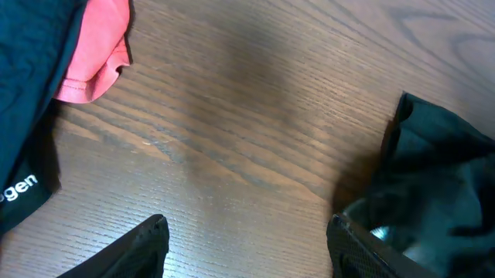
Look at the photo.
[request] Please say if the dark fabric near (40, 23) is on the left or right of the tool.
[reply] Going by the photo, left.
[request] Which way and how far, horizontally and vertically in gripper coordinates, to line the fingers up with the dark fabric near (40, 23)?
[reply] The gripper should go 0.145 meters left and 0.069 meters up.
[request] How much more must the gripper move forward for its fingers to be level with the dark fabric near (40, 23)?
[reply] About 0.119 meters.
